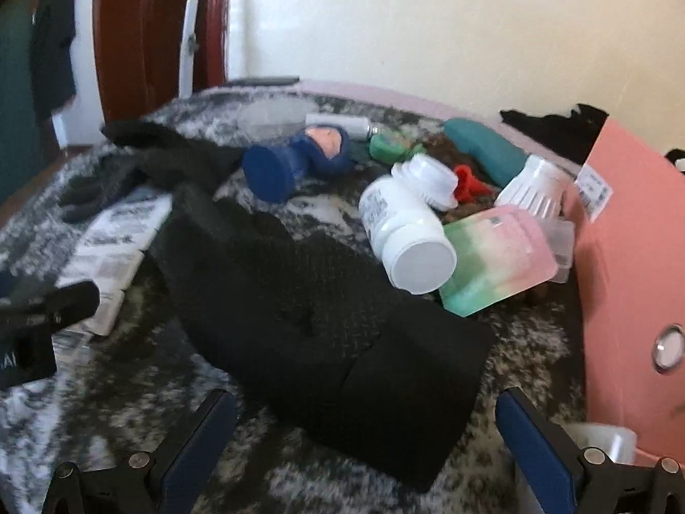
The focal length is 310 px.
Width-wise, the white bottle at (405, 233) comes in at 4.3 centimeters.
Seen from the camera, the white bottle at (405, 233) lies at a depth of 16.8 centimeters.
